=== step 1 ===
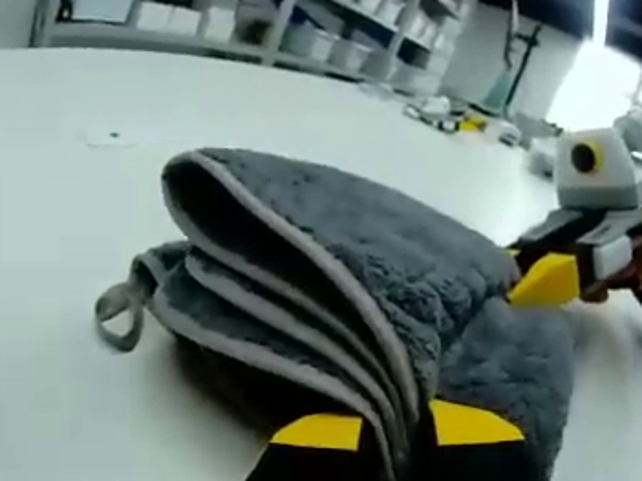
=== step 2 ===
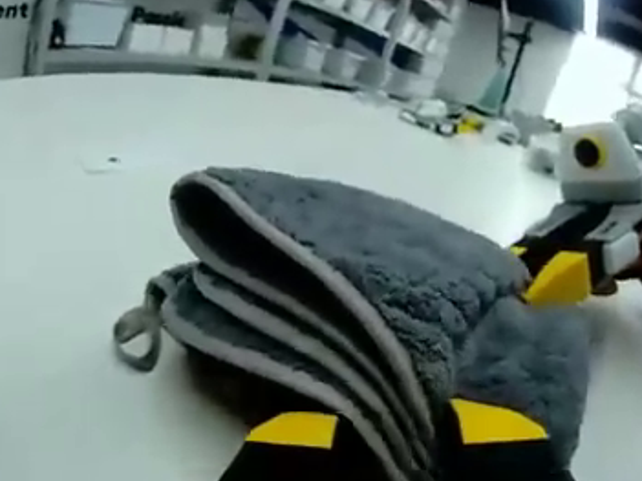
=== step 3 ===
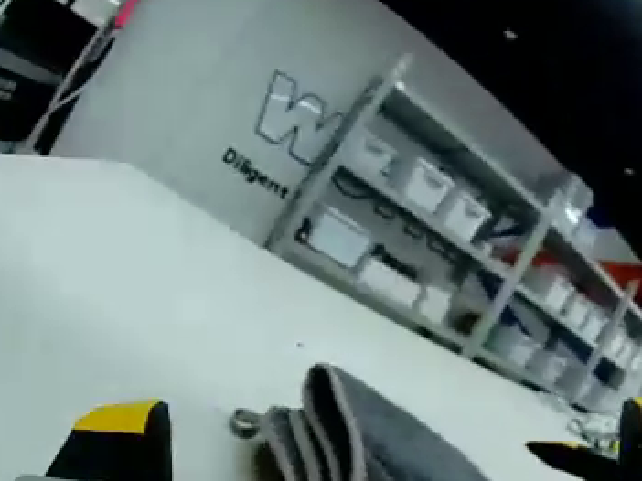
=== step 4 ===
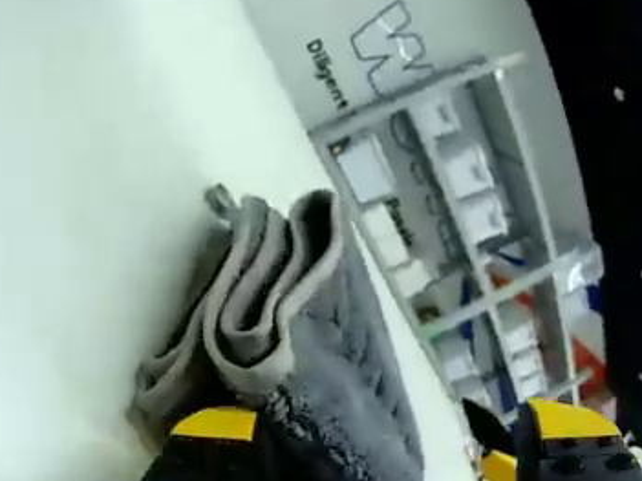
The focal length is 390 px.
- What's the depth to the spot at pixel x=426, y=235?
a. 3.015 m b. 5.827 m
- a. 3.015 m
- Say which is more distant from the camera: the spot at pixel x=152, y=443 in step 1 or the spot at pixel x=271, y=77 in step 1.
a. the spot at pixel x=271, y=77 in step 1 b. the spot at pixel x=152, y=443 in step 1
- a. the spot at pixel x=271, y=77 in step 1
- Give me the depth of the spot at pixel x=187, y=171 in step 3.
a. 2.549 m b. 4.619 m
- a. 2.549 m
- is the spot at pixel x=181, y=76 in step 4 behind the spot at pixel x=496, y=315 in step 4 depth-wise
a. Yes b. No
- b. No
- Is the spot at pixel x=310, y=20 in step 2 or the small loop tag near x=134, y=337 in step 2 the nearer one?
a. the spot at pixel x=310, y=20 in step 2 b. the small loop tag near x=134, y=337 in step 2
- b. the small loop tag near x=134, y=337 in step 2
